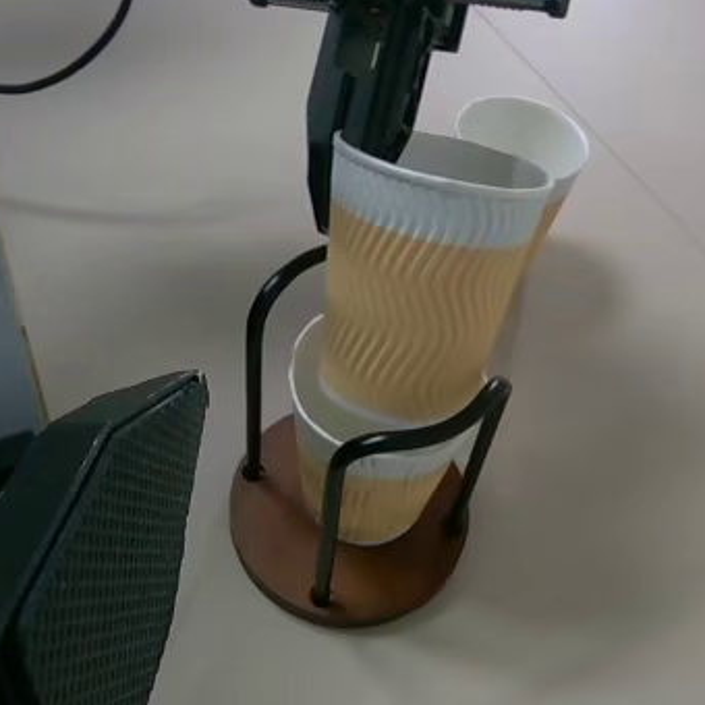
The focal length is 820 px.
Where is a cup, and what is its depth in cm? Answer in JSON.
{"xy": [434, 229], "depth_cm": 22.8}
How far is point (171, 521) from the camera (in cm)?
9.1
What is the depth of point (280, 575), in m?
0.330
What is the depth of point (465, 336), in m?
0.257
